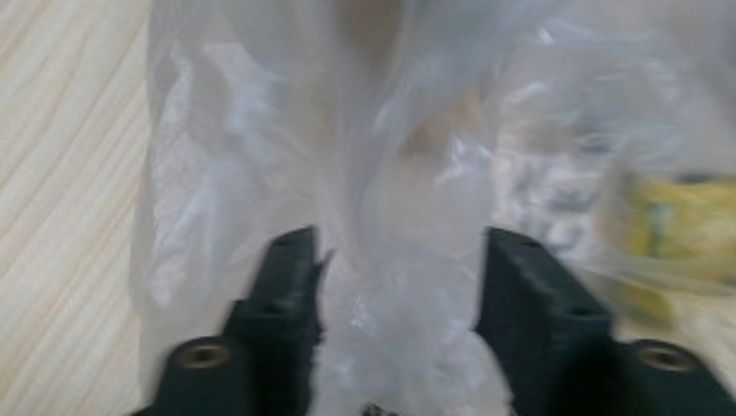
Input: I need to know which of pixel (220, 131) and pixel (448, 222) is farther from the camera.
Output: pixel (220, 131)
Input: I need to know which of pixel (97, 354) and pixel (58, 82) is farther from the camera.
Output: pixel (58, 82)
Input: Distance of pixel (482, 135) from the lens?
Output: 183 millimetres
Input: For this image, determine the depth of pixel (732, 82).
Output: 184 millimetres
